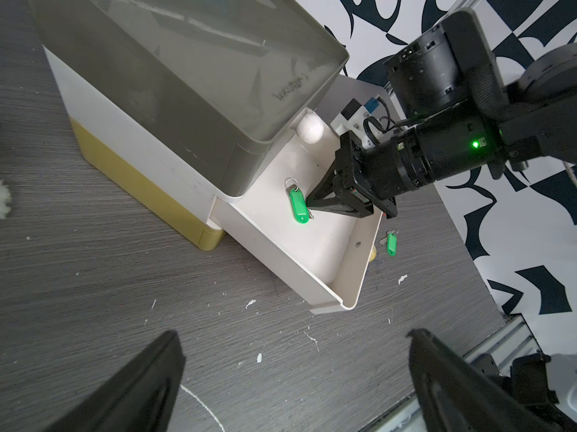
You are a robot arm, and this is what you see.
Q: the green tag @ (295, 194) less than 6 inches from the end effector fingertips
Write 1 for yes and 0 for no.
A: 0
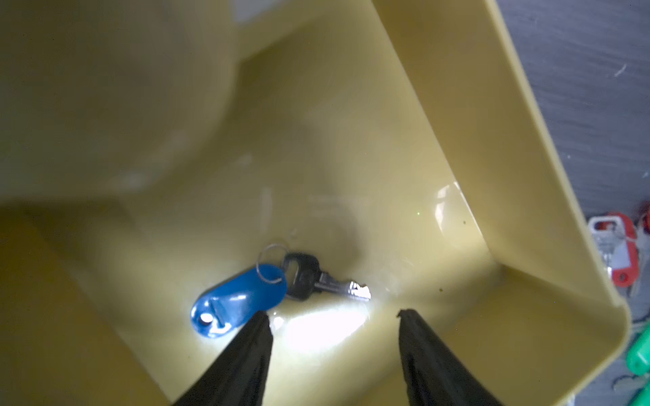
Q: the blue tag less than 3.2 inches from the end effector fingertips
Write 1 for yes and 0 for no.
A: 1
